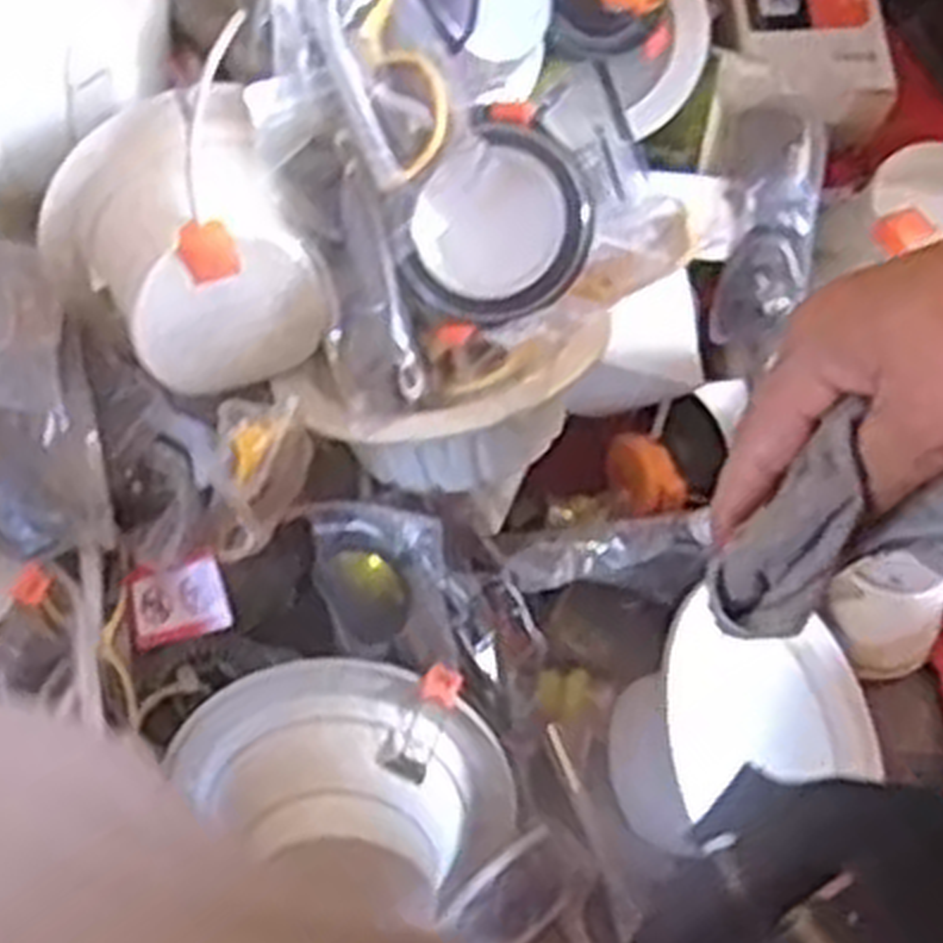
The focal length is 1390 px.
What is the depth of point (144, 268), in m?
0.640
